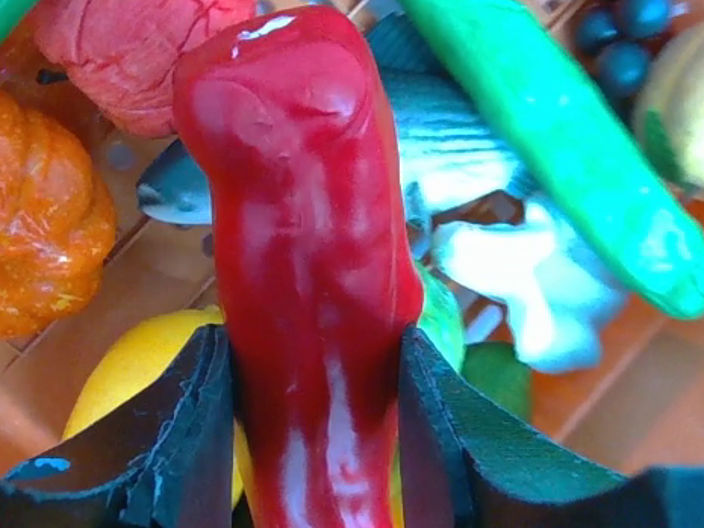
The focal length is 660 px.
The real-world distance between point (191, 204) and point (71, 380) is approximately 94 mm.
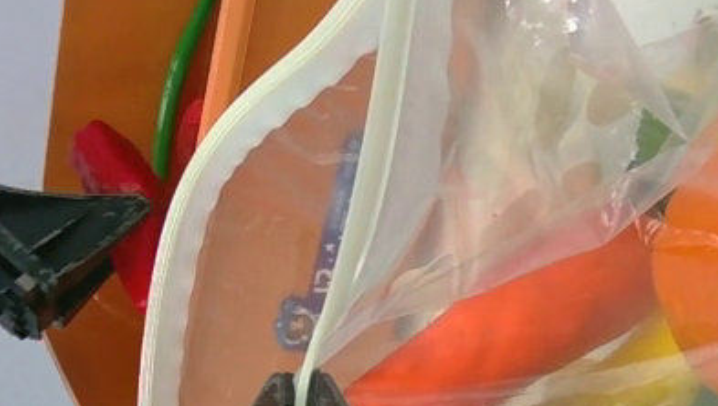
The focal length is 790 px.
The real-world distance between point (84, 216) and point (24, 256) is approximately 46 mm.
